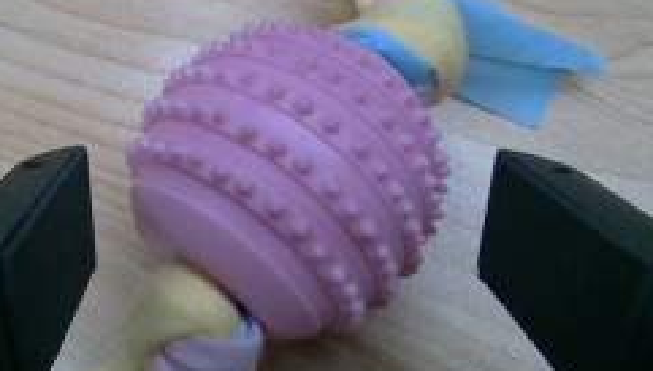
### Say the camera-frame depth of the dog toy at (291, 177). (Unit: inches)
~3.5 in.

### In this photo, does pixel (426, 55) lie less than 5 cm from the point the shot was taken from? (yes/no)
No.

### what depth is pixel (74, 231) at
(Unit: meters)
~0.087 m.

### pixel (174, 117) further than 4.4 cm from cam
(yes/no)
Yes.

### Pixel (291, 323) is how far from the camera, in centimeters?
~10.1 cm.

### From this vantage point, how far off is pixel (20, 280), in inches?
~2.6 in.

